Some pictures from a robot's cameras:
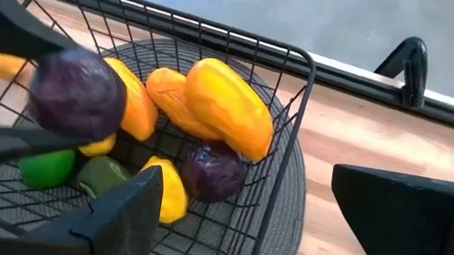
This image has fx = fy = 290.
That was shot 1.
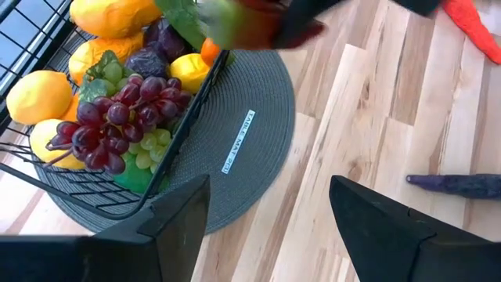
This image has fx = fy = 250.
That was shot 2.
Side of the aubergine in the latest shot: right.
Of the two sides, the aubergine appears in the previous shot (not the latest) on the left.
